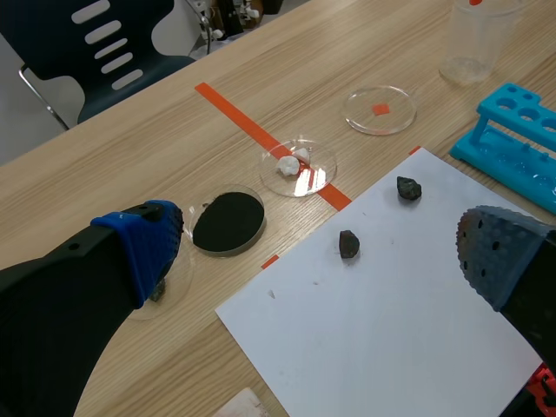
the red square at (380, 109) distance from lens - 446 mm
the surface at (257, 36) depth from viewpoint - 592 mm
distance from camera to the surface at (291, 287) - 323 mm
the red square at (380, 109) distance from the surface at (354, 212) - 167 mm
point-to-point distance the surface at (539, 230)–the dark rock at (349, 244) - 246 mm
